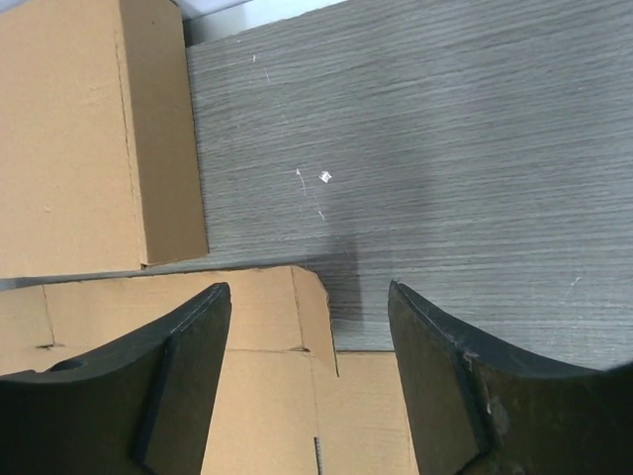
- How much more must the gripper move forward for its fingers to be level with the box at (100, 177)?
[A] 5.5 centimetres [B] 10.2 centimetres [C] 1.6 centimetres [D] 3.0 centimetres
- B
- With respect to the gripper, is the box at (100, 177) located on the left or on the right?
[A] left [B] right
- A
